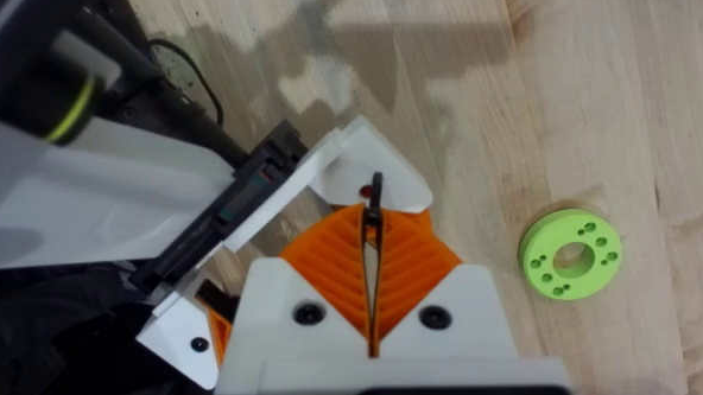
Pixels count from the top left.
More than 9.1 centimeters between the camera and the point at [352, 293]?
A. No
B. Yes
B.
